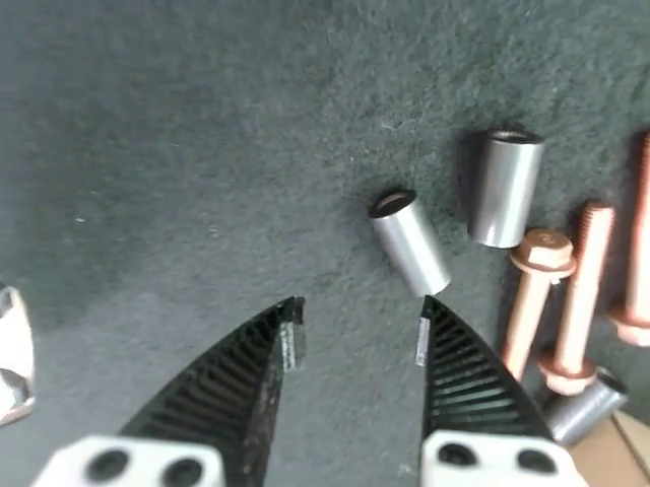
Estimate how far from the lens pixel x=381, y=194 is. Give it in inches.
6.8 inches
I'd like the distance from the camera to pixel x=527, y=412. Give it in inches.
3.5 inches
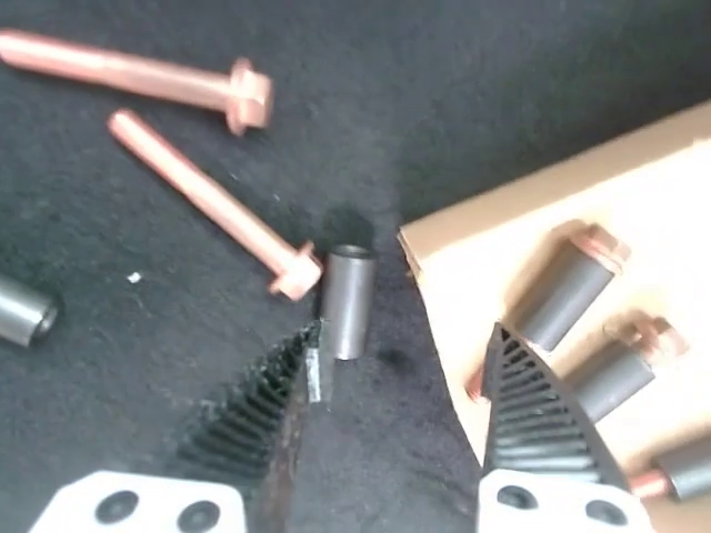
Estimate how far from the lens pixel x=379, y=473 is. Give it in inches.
8.1 inches
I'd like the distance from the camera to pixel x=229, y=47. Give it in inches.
6.1 inches
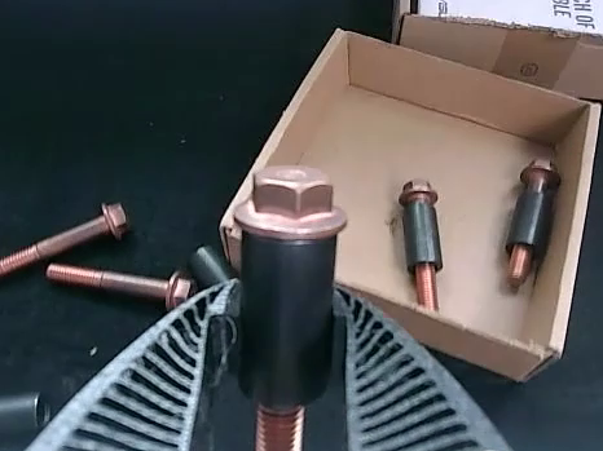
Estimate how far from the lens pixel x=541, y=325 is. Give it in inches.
10.3 inches
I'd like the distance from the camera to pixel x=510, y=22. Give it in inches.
13.8 inches
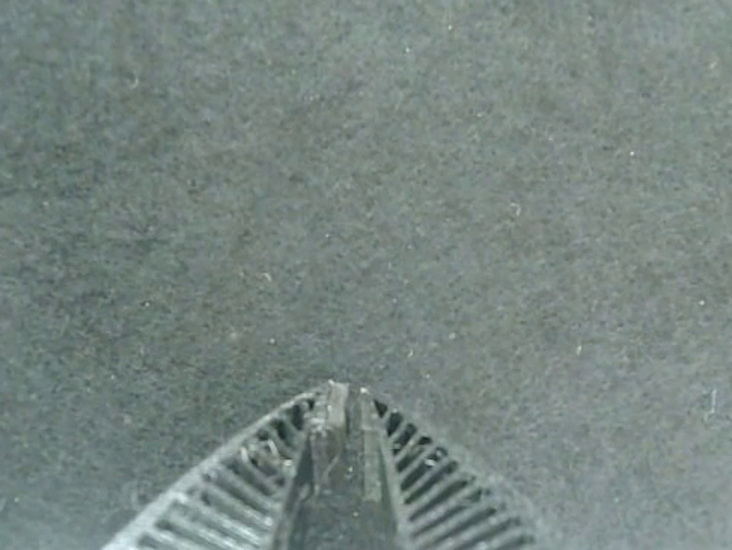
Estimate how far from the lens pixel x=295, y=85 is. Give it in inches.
6.0 inches
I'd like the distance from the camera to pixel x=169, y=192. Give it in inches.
6.1 inches
